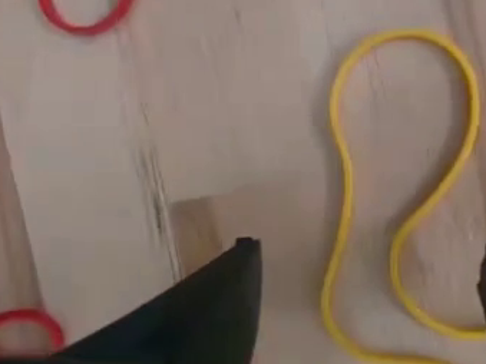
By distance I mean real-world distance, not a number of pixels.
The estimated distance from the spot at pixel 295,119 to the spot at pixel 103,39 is 5.6 centimeters.
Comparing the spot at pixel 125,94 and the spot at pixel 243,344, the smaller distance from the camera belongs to the spot at pixel 243,344.
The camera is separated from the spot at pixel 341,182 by 11.7 centimeters.
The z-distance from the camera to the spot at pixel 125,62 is 13.1 centimeters.
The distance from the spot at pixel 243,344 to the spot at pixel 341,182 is 4.8 centimeters.
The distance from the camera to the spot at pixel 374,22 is 11.1 centimeters.
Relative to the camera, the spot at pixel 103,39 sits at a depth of 13.2 centimeters.
